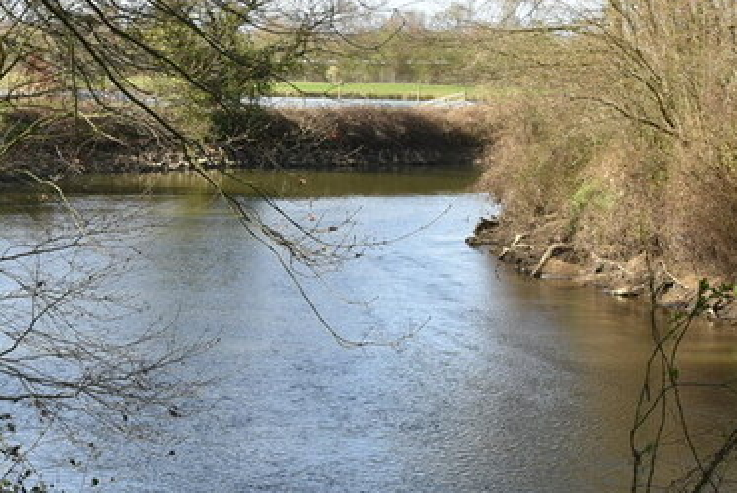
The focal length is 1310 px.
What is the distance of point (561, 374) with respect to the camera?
1534cm

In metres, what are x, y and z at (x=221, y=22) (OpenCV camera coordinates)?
(-0.75, -1.14, 6.63)

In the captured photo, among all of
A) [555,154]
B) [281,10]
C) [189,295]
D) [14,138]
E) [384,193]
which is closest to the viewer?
[281,10]

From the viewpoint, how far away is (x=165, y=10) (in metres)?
5.57

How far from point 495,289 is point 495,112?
21.1ft

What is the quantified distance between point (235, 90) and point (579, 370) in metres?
9.58

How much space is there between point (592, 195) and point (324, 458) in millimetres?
12999

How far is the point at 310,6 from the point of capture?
645 cm

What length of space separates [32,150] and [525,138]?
1604cm

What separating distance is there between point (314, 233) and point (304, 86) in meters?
1.12

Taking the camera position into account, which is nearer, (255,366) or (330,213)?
(255,366)

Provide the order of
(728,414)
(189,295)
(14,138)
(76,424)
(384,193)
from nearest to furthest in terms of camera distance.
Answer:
(14,138) < (76,424) < (728,414) < (189,295) < (384,193)

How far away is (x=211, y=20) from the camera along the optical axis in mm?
6511

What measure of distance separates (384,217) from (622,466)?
16.8 meters

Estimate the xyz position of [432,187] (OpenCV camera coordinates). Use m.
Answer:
(1.72, -1.62, 36.48)

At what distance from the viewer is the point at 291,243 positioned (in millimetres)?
6618

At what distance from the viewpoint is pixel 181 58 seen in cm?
679

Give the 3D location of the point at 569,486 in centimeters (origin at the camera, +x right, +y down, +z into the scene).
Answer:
(165, 199, 1130)

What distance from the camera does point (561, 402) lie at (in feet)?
46.2

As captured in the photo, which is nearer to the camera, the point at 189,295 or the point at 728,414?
the point at 728,414

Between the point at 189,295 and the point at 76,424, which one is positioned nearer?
the point at 76,424

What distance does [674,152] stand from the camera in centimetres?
1982

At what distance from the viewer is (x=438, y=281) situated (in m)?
21.1
